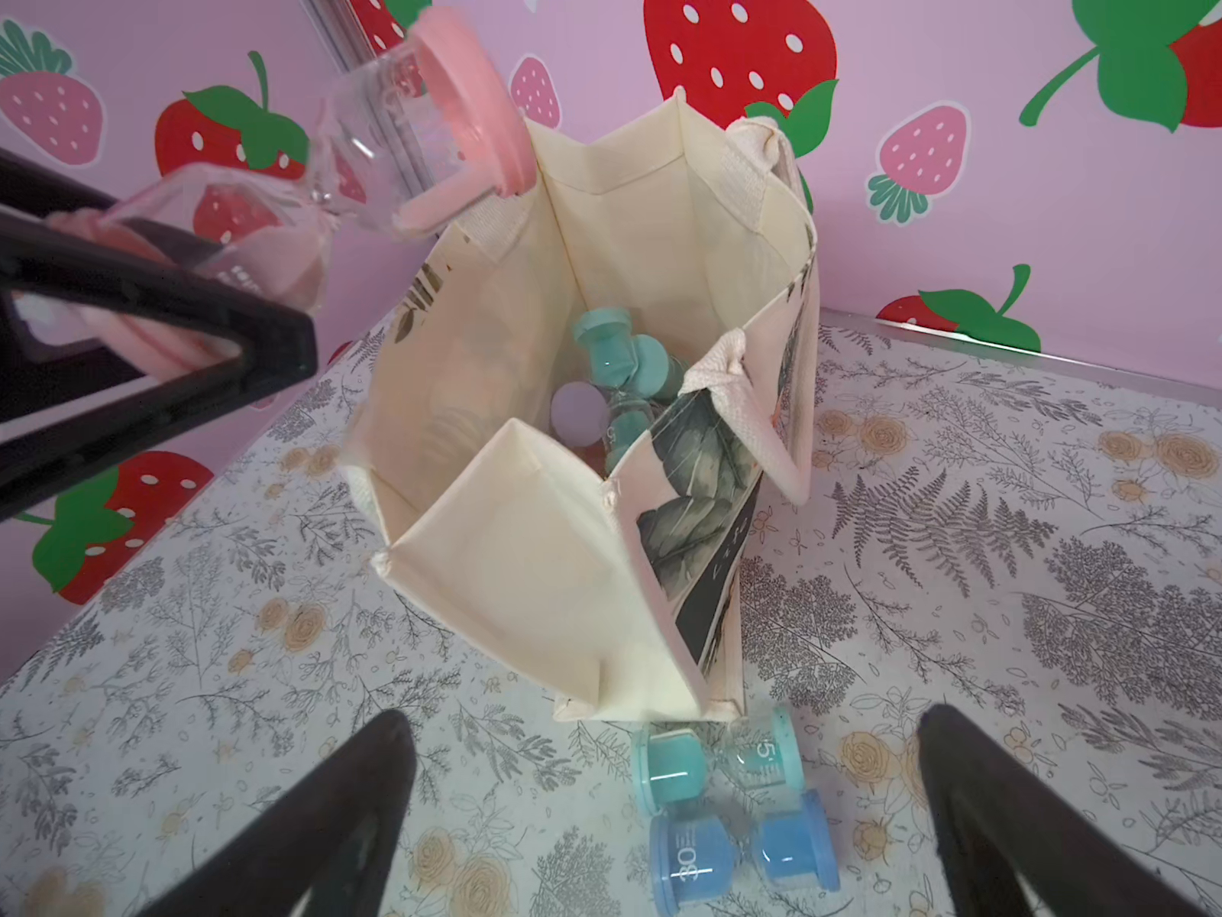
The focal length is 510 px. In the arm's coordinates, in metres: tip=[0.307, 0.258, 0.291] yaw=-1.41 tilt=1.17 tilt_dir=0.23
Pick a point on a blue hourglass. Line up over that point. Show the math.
Blue hourglass: at (738, 853)
Going straight down, the gripper lands at: (740, 859)
Offset right in the picture ≈ -0.001 m
Offset up in the picture ≈ 0.002 m
Picture right, in the arm's axes = (cos(yaw), sin(yaw)) = (cos(-1.41), sin(-1.41)) = (0.160, -0.987)
Picture up, in the arm's axes = (-sin(yaw), cos(yaw)) = (0.987, 0.160)
Move = offset right · picture right + offset up · picture up = -0.001 · (0.160, -0.987) + 0.002 · (0.987, 0.160) = (0.002, 0.001) m
New position = tip + move = (0.307, 0.258) + (0.002, 0.001) = (0.309, 0.259) m
Length of the move = √(0.002² + 0.001²) = 0.002 m
Lined up already (within 0.02 m)? 0.002 < 0.02, so yes
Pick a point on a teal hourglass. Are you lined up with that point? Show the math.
Teal hourglass: at (711, 766)
Going straight down, the gripper lands at: (740, 859)
Offset right in the picture ≈ -0.014 m
Offset up in the picture ≈ 0.045 m
Picture right, in the arm's axes = (cos(yaw), sin(yaw)) = (cos(-1.41), sin(-1.41)) = (0.160, -0.987)
Picture up, in the arm's axes = (-sin(yaw), cos(yaw)) = (0.987, 0.160)
Move = offset right · picture right + offset up · picture up = -0.014 · (0.160, -0.987) + 0.045 · (0.987, 0.160) = (0.042, 0.021) m
New position = tip + move = (0.307, 0.258) + (0.042, 0.021) = (0.349, 0.279) m
Length of the move = √(0.042² + 0.021²) = 0.047 m
Lined up (within 0.02 m)? 0.047 ≥ 0.02, so no
